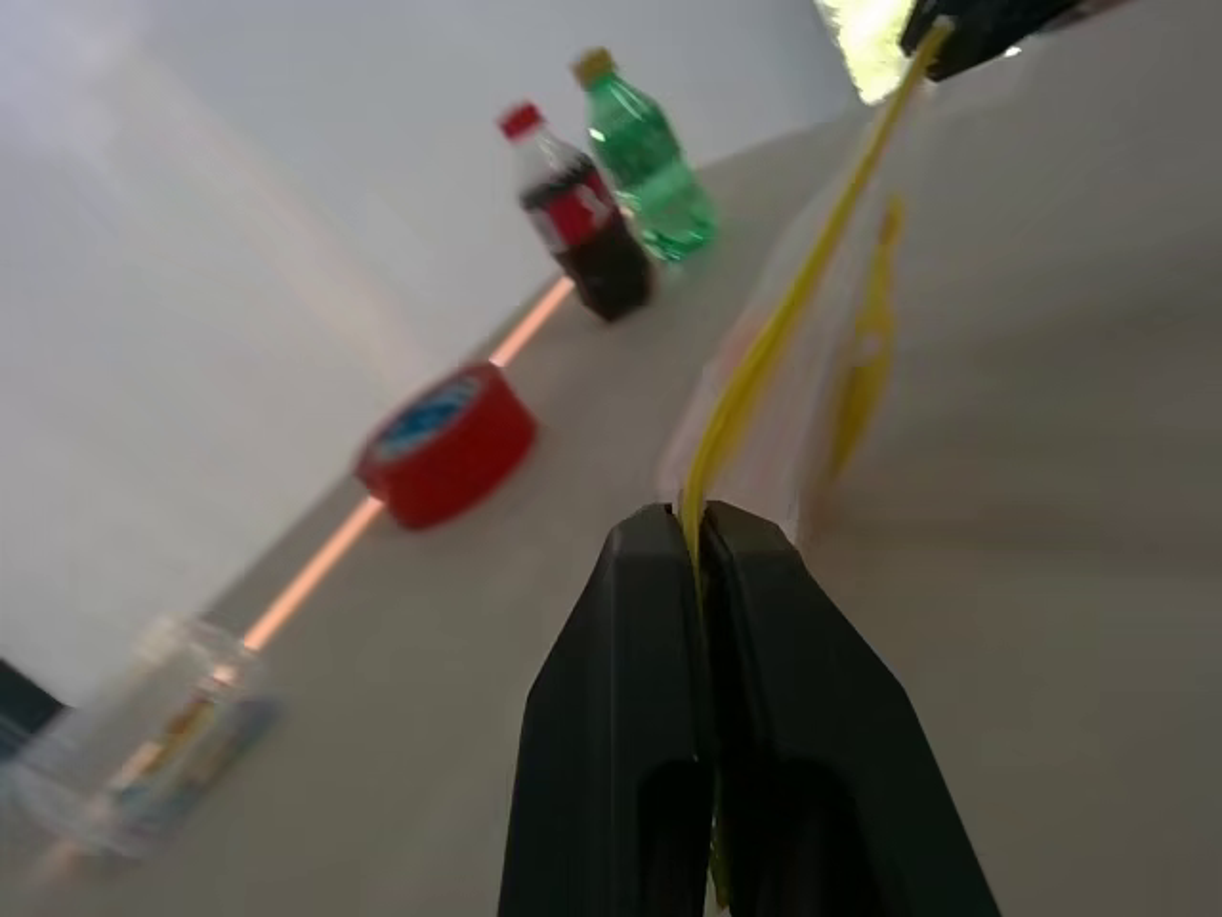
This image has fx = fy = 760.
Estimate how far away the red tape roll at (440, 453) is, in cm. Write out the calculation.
Real size ≈ 10.3 cm
Endpoints: (377, 498), (518, 400)
Size in the image = √((518 − 377)² + (498 − 400)²) = 172 px
Distance from the camera = focal length × real size / size in the image = 760 × 10.3 / 172 = 45.5 cm
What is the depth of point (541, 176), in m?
0.539
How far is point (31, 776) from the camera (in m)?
0.367
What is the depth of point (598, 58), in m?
0.541
